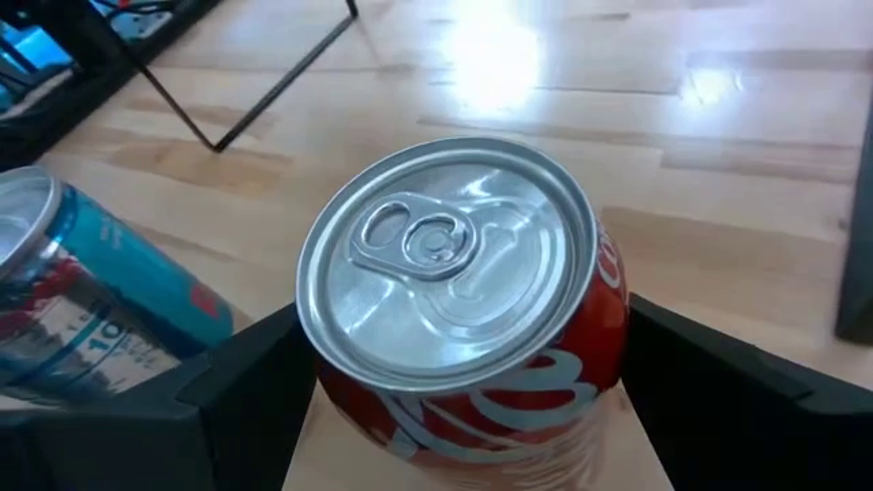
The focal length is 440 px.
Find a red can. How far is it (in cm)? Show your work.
Pixel: (469, 307)
Edges: (299, 314), (626, 314)
Span in pixels = 626 - 299 = 327 px
Physical span ≈ 6.2 cm
Depth = focal length * physical span / span in pixels = 440 * 6.2 / 327 = 8.3 cm
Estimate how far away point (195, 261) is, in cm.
26.4
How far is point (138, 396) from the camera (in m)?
0.060
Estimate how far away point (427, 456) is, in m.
0.082
